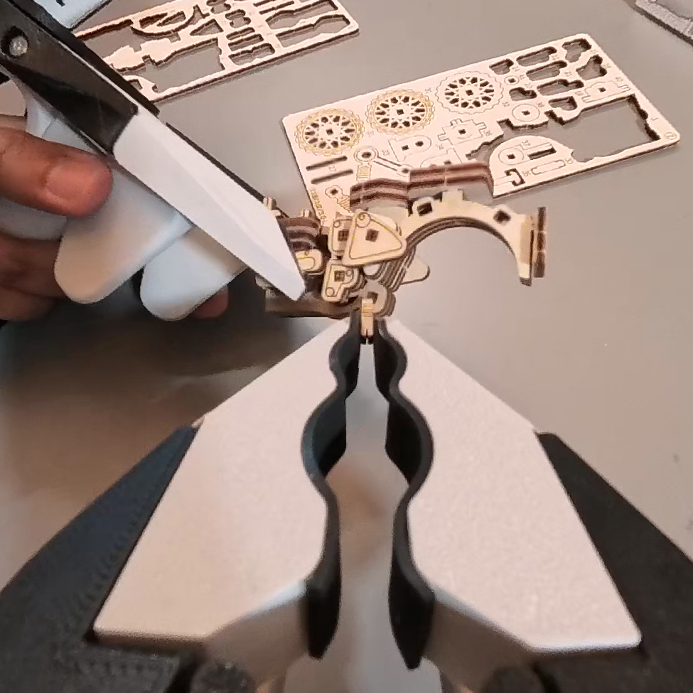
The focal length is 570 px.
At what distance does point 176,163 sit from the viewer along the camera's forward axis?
16.1 cm

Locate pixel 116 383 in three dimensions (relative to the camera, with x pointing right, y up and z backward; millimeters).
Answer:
(-89, -15, -225)

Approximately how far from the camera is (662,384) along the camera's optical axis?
196mm

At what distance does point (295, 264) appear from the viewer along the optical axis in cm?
16.6

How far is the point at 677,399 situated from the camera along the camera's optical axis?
192 millimetres

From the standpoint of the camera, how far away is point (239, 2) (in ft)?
1.176

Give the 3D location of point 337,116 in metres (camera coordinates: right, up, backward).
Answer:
(-0.004, 0.114, -0.292)

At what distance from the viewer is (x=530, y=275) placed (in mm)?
151

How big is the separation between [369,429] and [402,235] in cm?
7.3

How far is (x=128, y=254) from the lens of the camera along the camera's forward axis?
0.565ft

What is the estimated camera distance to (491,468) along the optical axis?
0.281ft

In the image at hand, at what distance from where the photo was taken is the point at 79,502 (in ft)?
0.656

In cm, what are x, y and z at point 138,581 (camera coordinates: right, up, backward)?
(-2.5, -2.9, -7.0)
